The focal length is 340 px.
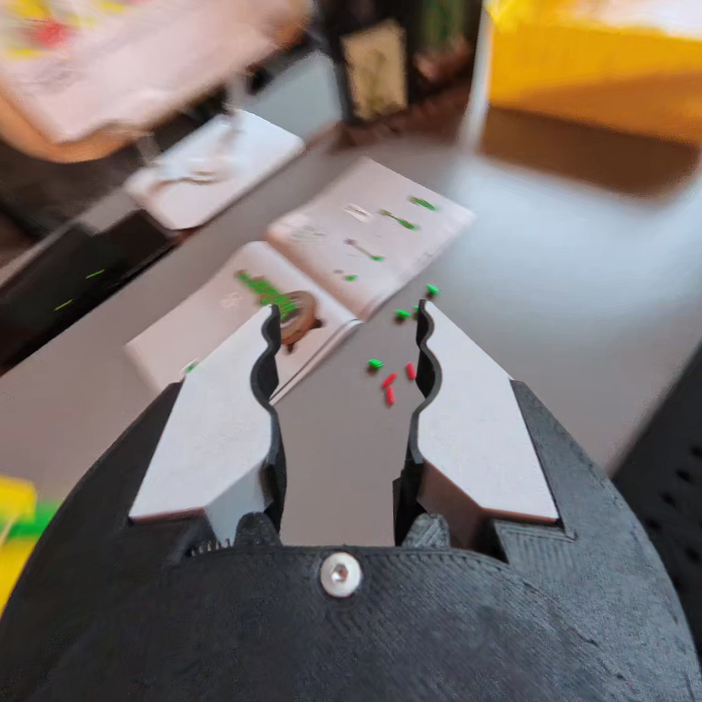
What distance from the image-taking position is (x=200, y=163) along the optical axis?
482 mm

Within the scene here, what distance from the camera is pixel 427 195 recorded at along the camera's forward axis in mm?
414

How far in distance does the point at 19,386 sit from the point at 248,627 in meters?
0.48

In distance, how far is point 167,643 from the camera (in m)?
0.05

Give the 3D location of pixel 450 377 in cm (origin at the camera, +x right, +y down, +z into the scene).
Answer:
(2.7, 0.7, 9.3)

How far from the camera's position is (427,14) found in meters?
0.37

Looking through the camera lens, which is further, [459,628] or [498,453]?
[498,453]

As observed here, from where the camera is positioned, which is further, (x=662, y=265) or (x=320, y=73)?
(x=320, y=73)

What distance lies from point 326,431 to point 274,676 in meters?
0.27

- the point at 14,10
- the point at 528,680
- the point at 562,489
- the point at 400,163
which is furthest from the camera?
the point at 400,163

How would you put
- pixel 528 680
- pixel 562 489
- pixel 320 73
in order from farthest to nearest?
1. pixel 320 73
2. pixel 562 489
3. pixel 528 680

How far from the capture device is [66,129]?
0.988 ft

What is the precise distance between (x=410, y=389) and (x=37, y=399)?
1.275ft

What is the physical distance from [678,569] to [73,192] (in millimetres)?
2410

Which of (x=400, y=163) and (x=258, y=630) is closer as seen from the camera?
(x=258, y=630)

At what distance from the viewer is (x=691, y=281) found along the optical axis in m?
0.32

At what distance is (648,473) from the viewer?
0.810 feet

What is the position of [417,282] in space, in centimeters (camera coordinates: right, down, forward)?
(7.2, -7.5, 36.4)

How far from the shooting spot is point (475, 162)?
428mm

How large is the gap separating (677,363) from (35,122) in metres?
0.59

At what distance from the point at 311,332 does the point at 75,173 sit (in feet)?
7.34

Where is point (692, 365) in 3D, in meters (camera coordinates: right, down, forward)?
(0.282, 0.010, 0.283)

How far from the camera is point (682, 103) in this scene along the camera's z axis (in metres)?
0.36
